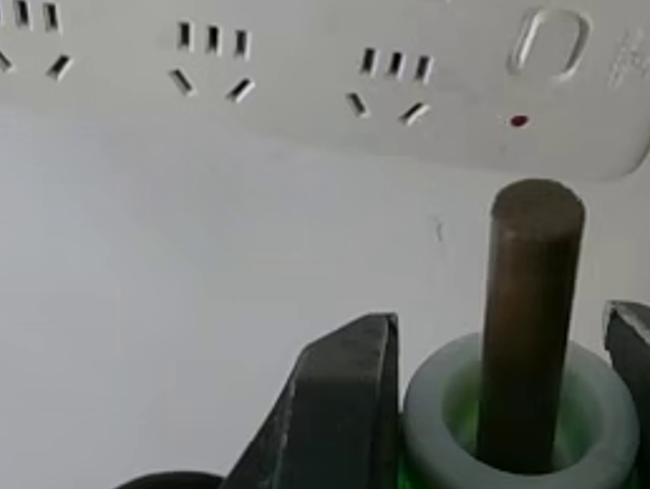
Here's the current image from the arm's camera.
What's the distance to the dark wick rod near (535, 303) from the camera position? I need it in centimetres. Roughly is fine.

approx. 8 cm

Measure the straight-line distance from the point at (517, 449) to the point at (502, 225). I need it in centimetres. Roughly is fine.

approx. 2 cm

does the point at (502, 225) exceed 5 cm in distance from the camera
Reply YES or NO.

YES

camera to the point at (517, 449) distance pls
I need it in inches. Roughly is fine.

approx. 3 in

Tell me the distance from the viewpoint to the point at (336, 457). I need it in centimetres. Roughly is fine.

approx. 7 cm

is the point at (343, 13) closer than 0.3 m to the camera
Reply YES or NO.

YES

